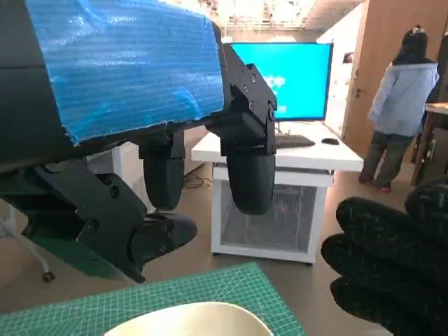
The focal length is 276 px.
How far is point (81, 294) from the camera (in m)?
1.316
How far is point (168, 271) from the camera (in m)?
1.497
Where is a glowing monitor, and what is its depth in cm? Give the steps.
Position in the image: (294, 81)
Endpoints: (282, 42), (283, 120)
Apparent size = √((283 − 282)² + (120 − 42)²) = 78 px
Physical size ≈ 33.6 cm
Distance = focal length × physical size ÷ apparent size = 276 × 33.6 ÷ 78 = 118.9 cm
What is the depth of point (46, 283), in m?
1.374
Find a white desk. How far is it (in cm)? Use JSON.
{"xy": [294, 157], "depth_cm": 115.1}
